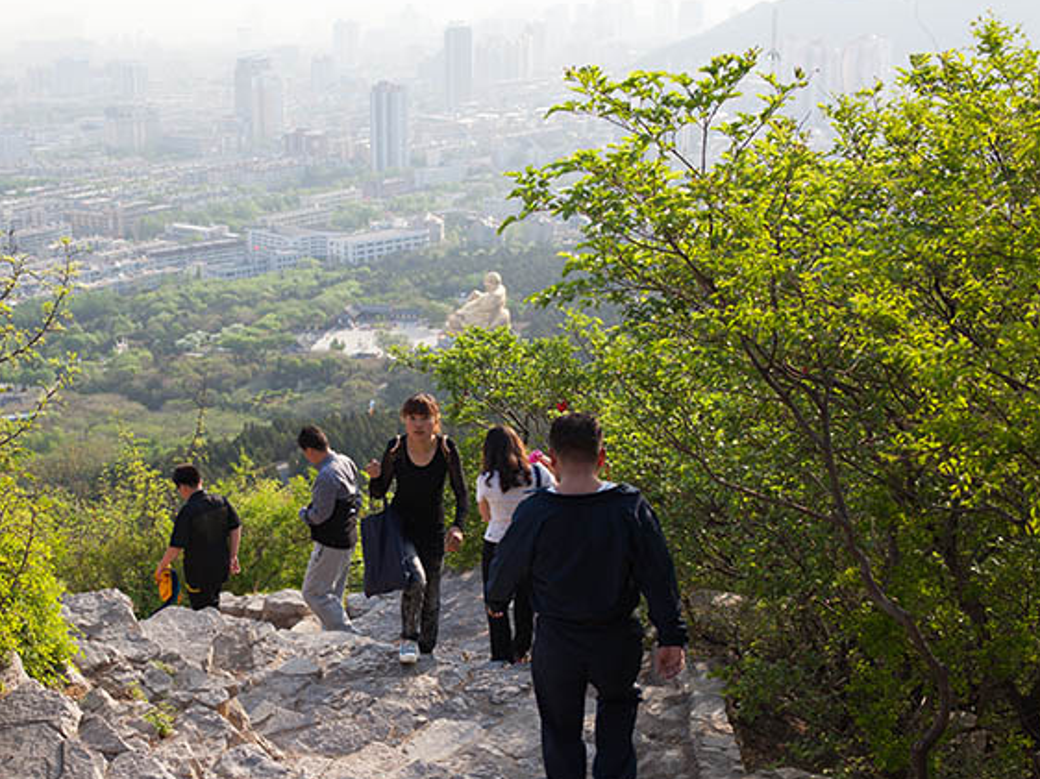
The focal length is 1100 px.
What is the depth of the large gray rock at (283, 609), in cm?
782.8
